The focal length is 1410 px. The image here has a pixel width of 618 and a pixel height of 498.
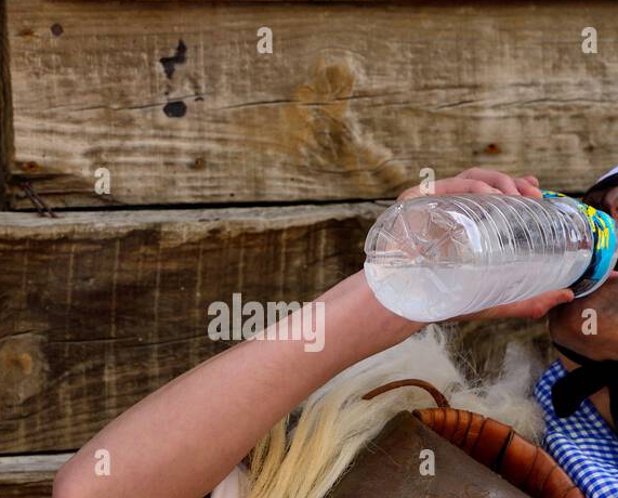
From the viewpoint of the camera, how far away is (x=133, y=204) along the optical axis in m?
2.23

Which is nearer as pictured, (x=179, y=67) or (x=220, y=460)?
(x=220, y=460)

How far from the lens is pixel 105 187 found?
7.22 ft

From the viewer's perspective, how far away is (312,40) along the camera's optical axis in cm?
230

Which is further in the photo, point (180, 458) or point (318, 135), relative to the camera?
point (318, 135)

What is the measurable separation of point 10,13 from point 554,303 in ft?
2.99

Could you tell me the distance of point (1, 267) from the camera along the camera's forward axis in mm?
2114

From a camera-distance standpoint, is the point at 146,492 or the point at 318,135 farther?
the point at 318,135

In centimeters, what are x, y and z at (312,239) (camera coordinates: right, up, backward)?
(0, 1, -230)

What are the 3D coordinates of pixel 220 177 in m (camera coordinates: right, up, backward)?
(-0.14, 0.11, -2.27)

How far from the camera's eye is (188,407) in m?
1.81

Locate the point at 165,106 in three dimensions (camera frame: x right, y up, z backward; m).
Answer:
(-0.23, 0.22, -2.23)

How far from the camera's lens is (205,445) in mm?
1792

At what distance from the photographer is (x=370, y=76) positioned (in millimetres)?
2331

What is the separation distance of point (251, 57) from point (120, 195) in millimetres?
302

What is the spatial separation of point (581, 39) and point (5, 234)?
1.04m

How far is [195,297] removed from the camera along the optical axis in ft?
7.35

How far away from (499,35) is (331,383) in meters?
0.74

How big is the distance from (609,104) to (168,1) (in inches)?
31.2

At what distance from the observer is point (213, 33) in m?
2.24

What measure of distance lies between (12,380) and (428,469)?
70 centimetres
